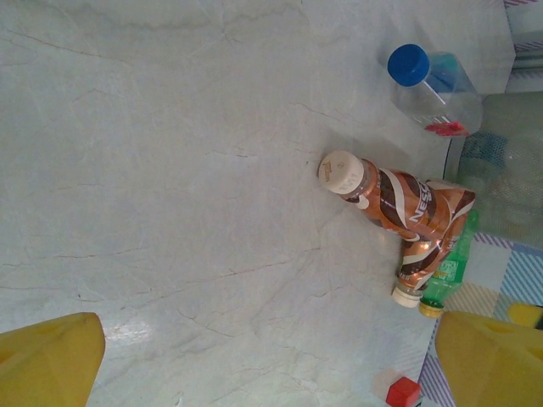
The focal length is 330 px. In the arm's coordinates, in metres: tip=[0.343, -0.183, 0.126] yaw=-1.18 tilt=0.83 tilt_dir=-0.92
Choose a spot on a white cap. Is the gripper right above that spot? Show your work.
White cap: at (340, 169)
Where the gripper would land: (111, 239)
Gap right in the image: about 0.160 m
Gap up in the image: about 0.018 m
Image right, in the arm's axes = (cos(yaw), sin(yaw)) = (cos(-1.18), sin(-1.18)) = (0.381, -0.925)
Image up, in the arm's axes = (-sin(yaw), cos(yaw)) = (0.925, 0.381)
Move = gap right * image right + gap up * image up = 0.160 * (0.381, -0.925) + 0.018 * (0.925, 0.381) = (0.078, -0.141) m
Target = tip + move = (0.343, -0.183) + (0.078, -0.141) = (0.421, -0.324) m
Length of the move = sqrt(0.078^2 + (-0.141)^2) = 0.161 m
Lined up (within 0.02 m)? 0.161 >= 0.02, so no
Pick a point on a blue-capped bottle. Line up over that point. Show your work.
Blue-capped bottle: at (436, 95)
Where the gripper would land: (111, 239)
Gap right in the image: about 0.271 m
Gap up in the image: about 0.074 m
Image right, in the arm's axes = (cos(yaw), sin(yaw)) = (cos(-1.18), sin(-1.18)) = (0.381, -0.925)
Image up, in the arm's axes = (-sin(yaw), cos(yaw)) = (0.925, 0.381)
Move = gap right * image right + gap up * image up = 0.271 * (0.381, -0.925) + 0.074 * (0.925, 0.381) = (0.172, -0.222) m
Target = tip + move = (0.343, -0.183) + (0.172, -0.222) = (0.515, -0.405) m
Length of the move = sqrt(0.172^2 + (-0.222)^2) = 0.281 m
Already lined up (within 0.02 m)? 0.281 >= 0.02, so no
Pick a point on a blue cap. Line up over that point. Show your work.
Blue cap: at (408, 67)
Where the gripper would land: (111, 239)
Gap right in the image: about 0.235 m
Gap up in the image: about 0.096 m
Image right, in the arm's axes = (cos(yaw), sin(yaw)) = (cos(-1.18), sin(-1.18)) = (0.381, -0.925)
Image up, in the arm's axes = (-sin(yaw), cos(yaw)) = (0.925, 0.381)
Move = gap right * image right + gap up * image up = 0.235 * (0.381, -0.925) + 0.096 * (0.925, 0.381) = (0.178, -0.181) m
Target = tip + move = (0.343, -0.183) + (0.178, -0.181) = (0.521, -0.364) m
Length of the move = sqrt(0.178^2 + (-0.181)^2) = 0.254 m
Already lined up (within 0.02 m)? 0.254 >= 0.02, so no
